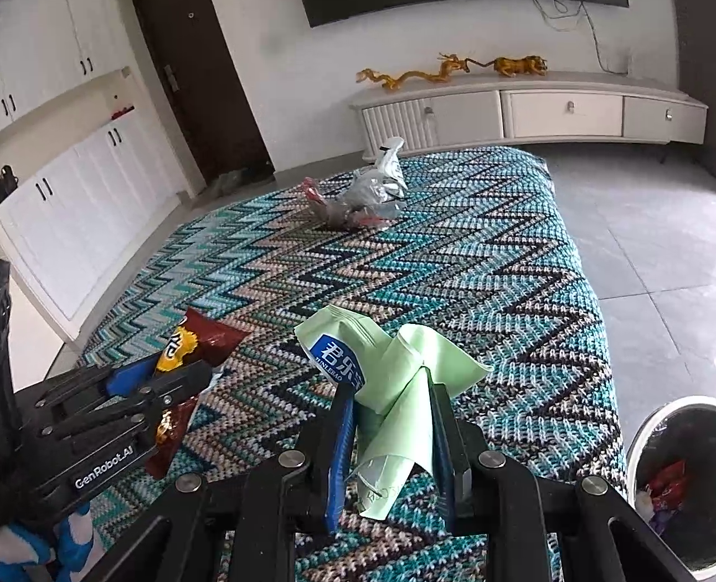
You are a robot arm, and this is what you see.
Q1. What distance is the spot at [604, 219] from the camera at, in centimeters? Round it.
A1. approximately 93 centimeters

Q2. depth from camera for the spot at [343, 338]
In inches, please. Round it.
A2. approximately 5 inches

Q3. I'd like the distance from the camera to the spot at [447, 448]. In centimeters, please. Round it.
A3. approximately 8 centimeters

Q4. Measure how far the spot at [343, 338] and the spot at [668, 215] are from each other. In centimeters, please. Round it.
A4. approximately 140 centimeters

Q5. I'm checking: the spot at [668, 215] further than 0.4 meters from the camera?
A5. yes

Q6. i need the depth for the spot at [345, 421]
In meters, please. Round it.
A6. approximately 0.10 meters

